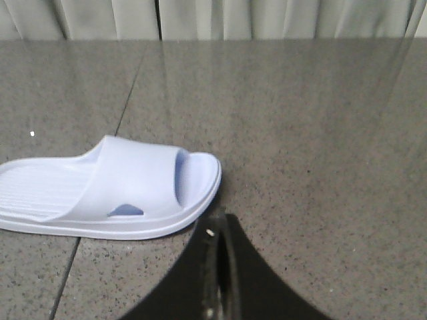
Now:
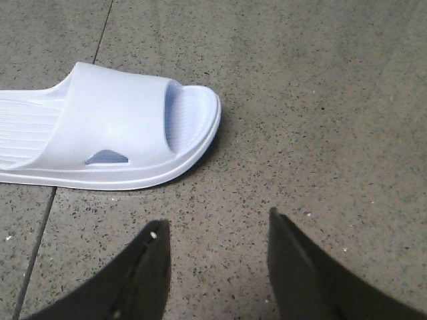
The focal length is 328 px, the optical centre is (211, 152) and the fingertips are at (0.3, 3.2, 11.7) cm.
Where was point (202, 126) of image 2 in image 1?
[206, 185]
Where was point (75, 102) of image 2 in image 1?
[103, 167]
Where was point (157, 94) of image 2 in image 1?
[169, 159]
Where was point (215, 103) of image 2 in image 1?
[217, 167]
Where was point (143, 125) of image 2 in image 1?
[157, 184]
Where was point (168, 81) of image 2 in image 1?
[178, 149]
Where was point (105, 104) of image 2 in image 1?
[127, 167]
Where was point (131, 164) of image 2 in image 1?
[145, 216]
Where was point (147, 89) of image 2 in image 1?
[160, 155]
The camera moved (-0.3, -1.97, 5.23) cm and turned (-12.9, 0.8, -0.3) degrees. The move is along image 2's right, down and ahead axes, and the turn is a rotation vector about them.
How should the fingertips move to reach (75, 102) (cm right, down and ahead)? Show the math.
Same point in image 1: (103, 167)
Lens distortion: small
Corrected for the turn = (103, 167) rotated by (12.9, -0.8, 0.3) degrees = (96, 92)
Shift in x = 96 - 75 = 21 px
Pixels from centre = 96 - 211 = -115 px
Depth = (focal length · move right - pixels from centre · move ahead) / shift = (328 · (-0.3) - (-115) · 5.23) / 21 = (-98.4 - (-601.45)) / 21 = 503.05 / 21 = 24.0 cm
Right of the camera = (x - centre x) · depth / focal length = (75 - 211) · 24.0 / 328 = -10.0 cm
Down from the camera = (y - centre y) · depth / focal length = (102 - 152) · 24.0 / 328 = -3.7 cm
Offset = (right, down, depth) - fingertips = (-10.0, -3.7, 24.0) - (0.3, 3.2, 11.7) = (-10.3, -6.9, 12.3) cm
Between the fingers? no
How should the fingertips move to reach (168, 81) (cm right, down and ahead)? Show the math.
Same point in image 1: (178, 149)
Lens distortion: small
Corrected for the turn = (178, 149) rotated by (12.9, -0.8, 0.3) degrees = (173, 73)
Shift in y = 73 - 81 = -8 px, too small to triangulate
Depth ≈ 28.5 cm
Right of the camera = (x - centre x) · depth / focal length = (168 - 211) · 28.5 / 328 = -3.7 cm
Down from the camera = (y - centre y) · depth / focal length = (81 - 152) · 28.5 / 328 = -6.2 cm
Offset = (right, down, depth) - fingertips = (-3.7, -6.2, 28.5) - (0.3, 3.2, 11.7) = (-4.0, -9.4, 16.8) cm
Between the fingers? no
